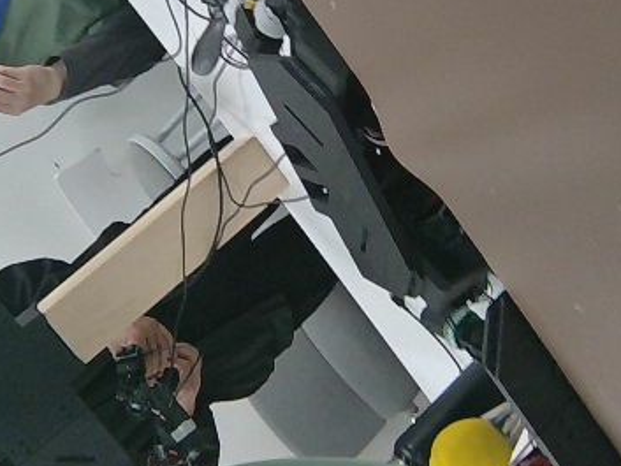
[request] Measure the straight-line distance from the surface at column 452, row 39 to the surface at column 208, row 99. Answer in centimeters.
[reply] ~77.8 cm
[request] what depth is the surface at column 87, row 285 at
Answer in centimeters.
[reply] ~113.7 cm
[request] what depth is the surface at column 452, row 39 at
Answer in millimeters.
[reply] ~488 mm
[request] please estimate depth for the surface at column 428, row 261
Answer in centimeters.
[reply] ~70.2 cm
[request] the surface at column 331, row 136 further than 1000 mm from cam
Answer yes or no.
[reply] no
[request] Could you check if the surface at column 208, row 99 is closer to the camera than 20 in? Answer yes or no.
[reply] no
